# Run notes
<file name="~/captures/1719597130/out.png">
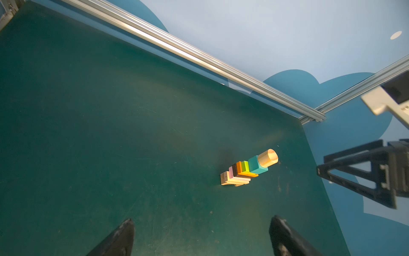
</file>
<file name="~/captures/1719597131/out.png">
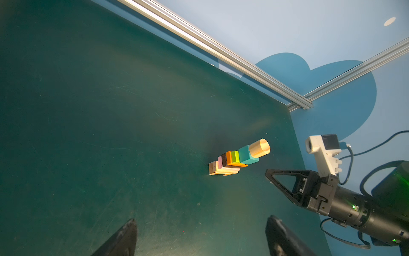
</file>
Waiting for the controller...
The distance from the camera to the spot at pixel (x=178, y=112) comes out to 39.2 cm.
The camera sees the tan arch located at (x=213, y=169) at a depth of 36.7 cm.
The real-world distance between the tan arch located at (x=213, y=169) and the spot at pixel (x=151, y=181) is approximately 15.1 cm.
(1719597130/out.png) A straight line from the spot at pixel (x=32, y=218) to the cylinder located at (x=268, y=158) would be 41.6 cm long.
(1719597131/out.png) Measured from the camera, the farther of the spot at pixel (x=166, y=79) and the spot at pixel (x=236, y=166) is the spot at pixel (x=166, y=79).
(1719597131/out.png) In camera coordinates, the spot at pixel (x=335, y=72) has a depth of 64.9 cm.
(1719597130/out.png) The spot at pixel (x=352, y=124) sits 65.3 cm from the camera.
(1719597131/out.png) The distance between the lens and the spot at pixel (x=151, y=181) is 30.3 cm.
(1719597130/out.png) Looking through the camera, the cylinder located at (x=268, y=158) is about 30.0 cm away.
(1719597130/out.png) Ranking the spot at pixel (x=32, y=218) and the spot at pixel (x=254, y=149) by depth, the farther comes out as the spot at pixel (x=254, y=149).
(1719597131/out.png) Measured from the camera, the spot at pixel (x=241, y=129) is 52.5 cm away.
